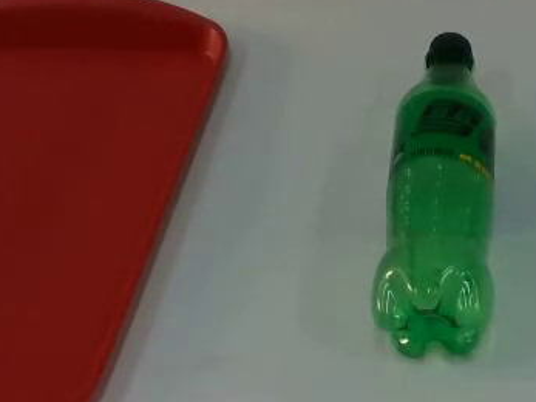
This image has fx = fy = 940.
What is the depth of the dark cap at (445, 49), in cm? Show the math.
Real size ≈ 2.7 cm
Opposite edges: (429, 49), (472, 51)
Size in pixels = sqrt((472 - 429)^2 + (51 - 49)^2) = 43 px
Distance = focal length * real size / size in pixels = 940 * 2.7 / 43 = 59.0 cm
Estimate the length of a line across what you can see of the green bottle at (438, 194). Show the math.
Real size ≈ 5.5 cm
Opposite edges: (388, 194), (491, 195)
Size in pixels = sqrt((491 - 388)^2 + (195 - 194)^2) = 103 px
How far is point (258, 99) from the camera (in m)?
0.64
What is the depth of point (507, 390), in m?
0.47
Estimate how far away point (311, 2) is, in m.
0.72
